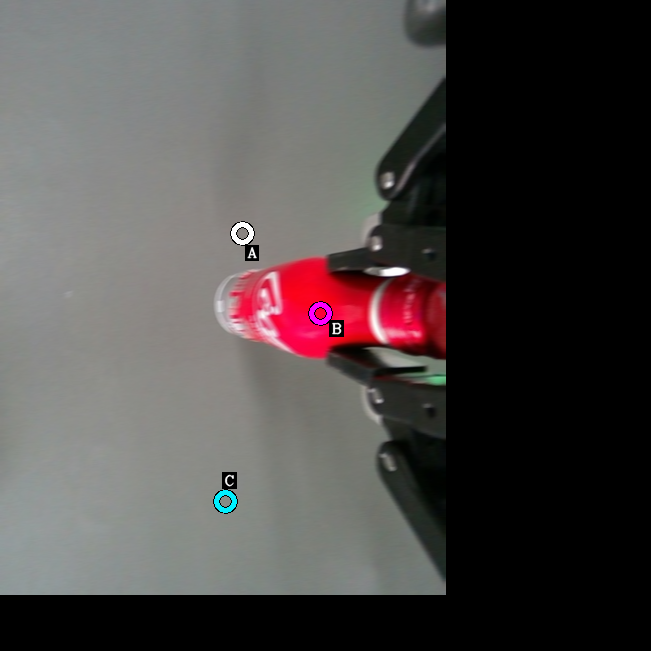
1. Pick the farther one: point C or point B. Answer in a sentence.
My answer is point C.
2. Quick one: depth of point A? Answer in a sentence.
The camera is 48.4 centimetres from point A.
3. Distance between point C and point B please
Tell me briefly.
Roughly 39.9 centimetres in a straight line.
